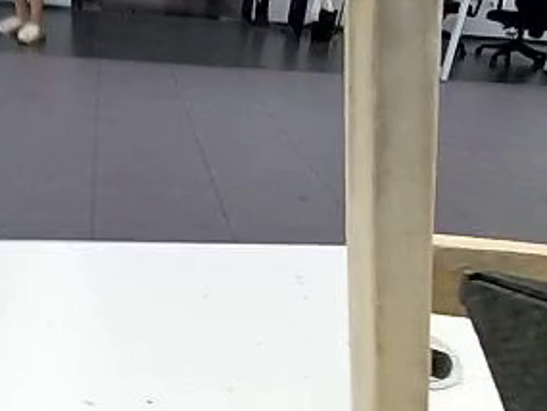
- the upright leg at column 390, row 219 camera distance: 17.2 centimeters
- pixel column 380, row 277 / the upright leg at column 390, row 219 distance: 1.8 centimeters
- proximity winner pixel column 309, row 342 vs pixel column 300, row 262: pixel column 309, row 342
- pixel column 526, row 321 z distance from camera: 8.4 centimeters
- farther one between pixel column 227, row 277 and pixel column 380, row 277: pixel column 227, row 277
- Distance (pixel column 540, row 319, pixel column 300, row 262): 37.7 centimeters
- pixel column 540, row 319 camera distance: 8.1 centimeters
